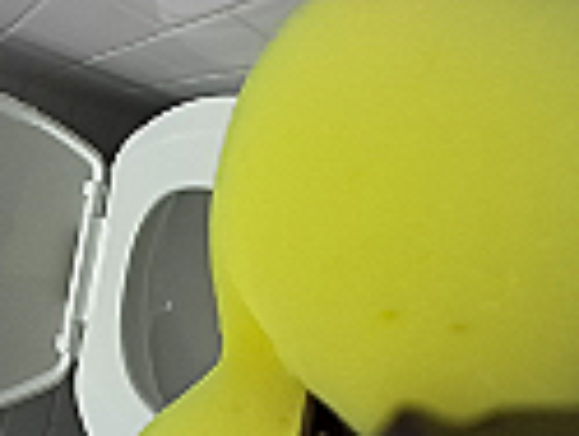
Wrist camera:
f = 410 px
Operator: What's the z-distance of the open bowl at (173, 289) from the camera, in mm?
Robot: ~489 mm.
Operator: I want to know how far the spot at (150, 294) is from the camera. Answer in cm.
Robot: ~48.0 cm.
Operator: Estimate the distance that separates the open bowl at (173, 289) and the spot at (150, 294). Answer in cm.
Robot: ~2.7 cm.
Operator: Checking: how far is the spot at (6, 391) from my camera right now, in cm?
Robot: ~45.3 cm.
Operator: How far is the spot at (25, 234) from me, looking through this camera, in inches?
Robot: ~18.7 in.
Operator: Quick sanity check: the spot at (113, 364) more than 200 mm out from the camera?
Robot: Yes.
